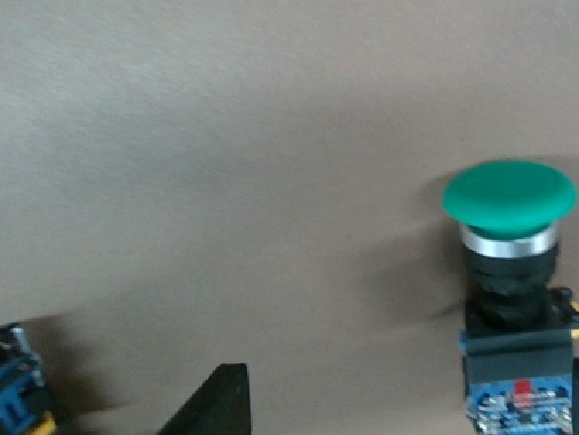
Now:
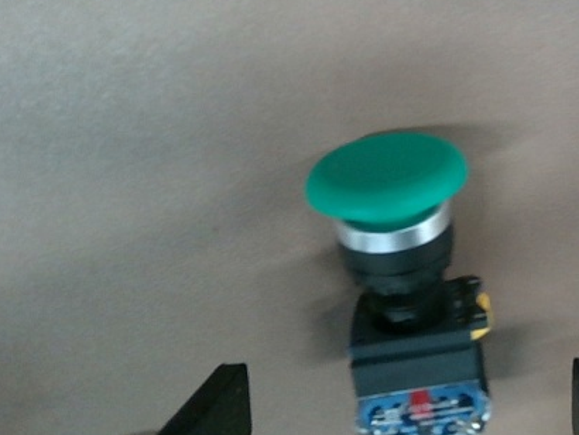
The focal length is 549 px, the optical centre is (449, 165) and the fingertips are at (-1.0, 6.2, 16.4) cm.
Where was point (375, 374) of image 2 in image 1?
[485, 364]
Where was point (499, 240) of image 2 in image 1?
out of view
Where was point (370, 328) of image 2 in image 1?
[482, 324]
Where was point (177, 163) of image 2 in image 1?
[324, 176]
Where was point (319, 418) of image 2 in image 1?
[431, 402]
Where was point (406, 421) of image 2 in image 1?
[509, 408]
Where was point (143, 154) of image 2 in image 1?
[291, 170]
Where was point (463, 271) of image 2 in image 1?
[562, 281]
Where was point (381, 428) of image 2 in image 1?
[487, 413]
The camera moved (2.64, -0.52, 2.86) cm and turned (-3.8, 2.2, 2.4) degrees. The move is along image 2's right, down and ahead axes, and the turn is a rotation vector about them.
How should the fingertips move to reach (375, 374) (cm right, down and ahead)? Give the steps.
Same point in image 1: (485, 364)
Lens distortion: small
Corrected for the turn = (485, 364) rotated by (3.8, -2.2, -2.4) degrees = (471, 322)
Parallax in x = 471 − 375 = 96 px
Pixels from centre = 471 − 449 = 22 px
Depth = (focal length × move right − pixels from centre × move ahead) ÷ parallax = (549 × 2.64 − 22 × 2.86) ÷ 96 = (1449.36 − 62.92) ÷ 96 = 1386.44 ÷ 96 = 14.4 cm
Right of the camera = (x − centre x) × depth ÷ focal length = (375 − 449) × 14.4 ÷ 549 = -1.9 cm
Down from the camera = (y − centre y) × depth ÷ focal length = (374 − 165) × 14.4 ÷ 549 = 5.5 cm
From the fingertips = (right, down, depth) − fingertips = (-1.9, 5.5, 14.4) − (-1.0, 6.2, 16.4) = (-0.9, -0.7, -2.0) cm
Between the fingers? yes
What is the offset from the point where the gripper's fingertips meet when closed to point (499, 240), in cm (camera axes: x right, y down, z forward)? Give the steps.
Same point in image 1: out of view, so can't triangulate
Depth by eye ≈ 16.0 cm
Right of the camera = (x − centre x) × depth ÷ focal length = (499 − 449) × 16.0 ÷ 549 = 1.5 cm
Down from the camera = (y − centre y) × depth ÷ focal length = (240 − 165) × 16.0 ÷ 549 = 2.2 cm
From the fingertips = (right, down, depth) − fingertips = (1.5, 2.2, 16.0) − (-1.0, 6.2, 16.4) = (2.5, -4.0, -0.4) cm
Between the fingers? no
